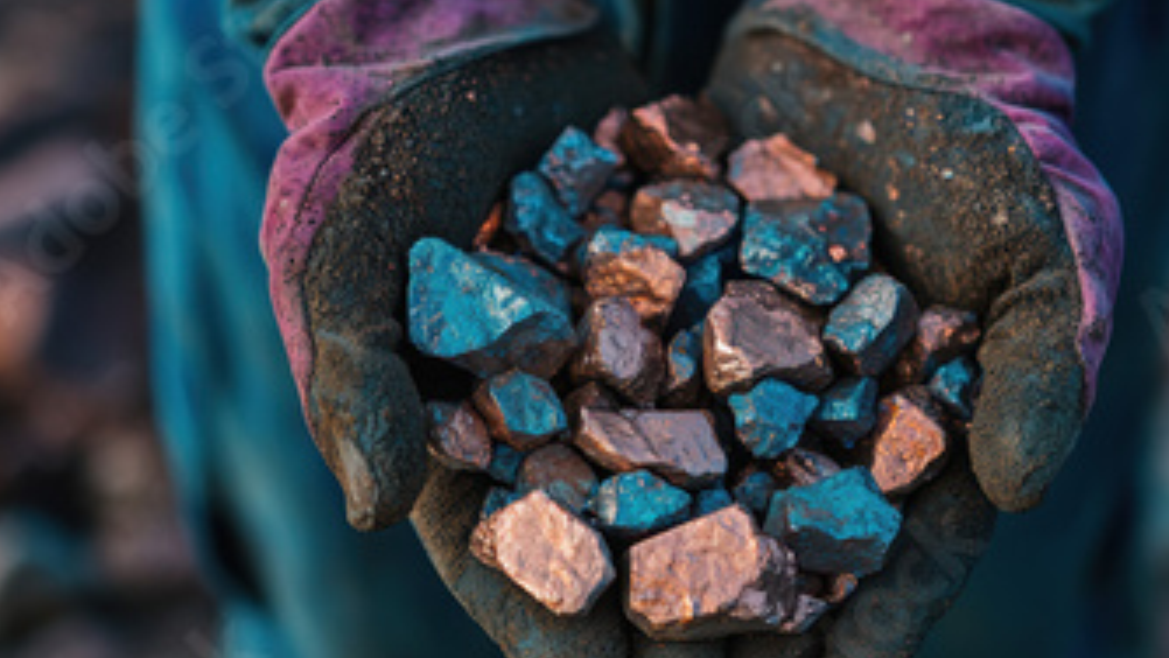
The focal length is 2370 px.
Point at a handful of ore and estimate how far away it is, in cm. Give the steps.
Pixel: (684, 379)
Opposite edges: (488, 225), (894, 533)
Apparent size = √((894 - 488)² + (533 - 225)²) = 510 px
Actual size ≈ 13.2 cm
Distance = focal length × actual size / apparent size = 2370 × 13.2 / 510 = 61.3 cm
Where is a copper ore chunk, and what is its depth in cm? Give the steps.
Pixel: (712, 579)
Opposite edges: (631, 586), (796, 572)
Apparent size = √((796 - 631)² + (586 - 572)²) = 166 px
Actual size ≈ 4.0 cm
Distance = focal length × actual size / apparent size = 2370 × 4.0 / 166 = 57.1 cm
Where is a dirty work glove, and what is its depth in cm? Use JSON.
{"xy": [957, 243], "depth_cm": 61.6}
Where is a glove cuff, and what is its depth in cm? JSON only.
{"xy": [393, 57], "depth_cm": 62.4}
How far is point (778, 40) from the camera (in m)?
0.655
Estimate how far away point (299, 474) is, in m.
0.721
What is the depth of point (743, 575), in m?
0.578
